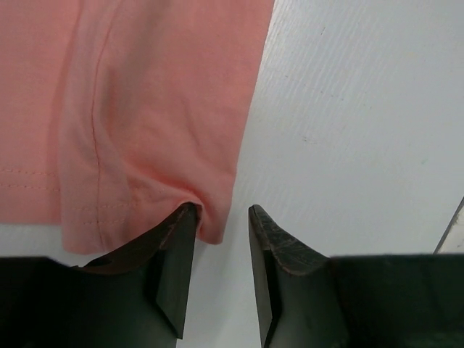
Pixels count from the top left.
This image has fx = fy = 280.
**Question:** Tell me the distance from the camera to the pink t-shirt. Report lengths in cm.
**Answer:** Looks like 12.9 cm.

